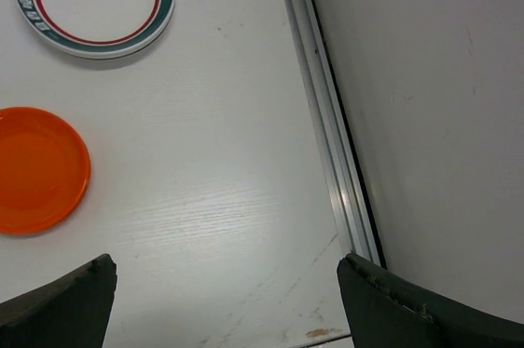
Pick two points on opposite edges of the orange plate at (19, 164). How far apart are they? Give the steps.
True span ~ 15.0 cm
Edges: (19, 107), (19, 233)
Span in the image = 233 - 107 = 126 px
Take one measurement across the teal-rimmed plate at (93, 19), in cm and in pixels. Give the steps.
True span ~ 17.5 cm
Edges: (26, 18), (170, 18)
Span in the image = 170 - 26 = 144 px
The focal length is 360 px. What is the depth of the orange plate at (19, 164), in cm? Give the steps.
Distance = focal length * true span / span in the image = 360 * 15.0 / 126 = 42.9 cm
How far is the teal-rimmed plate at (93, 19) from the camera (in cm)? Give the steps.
Distance = focal length * true span / span in the image = 360 * 17.5 / 144 = 43.8 cm
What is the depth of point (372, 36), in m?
0.474
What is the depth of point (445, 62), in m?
0.373
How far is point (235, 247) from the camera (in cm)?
46.2
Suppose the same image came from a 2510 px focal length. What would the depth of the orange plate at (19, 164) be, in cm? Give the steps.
Distance = focal length * true span / span in the image = 2510 * 15.0 / 126 = 298.8 cm
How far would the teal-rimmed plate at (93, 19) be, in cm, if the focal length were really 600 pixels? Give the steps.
Distance = focal length * true span / span in the image = 600 * 17.5 / 144 = 72.9 cm
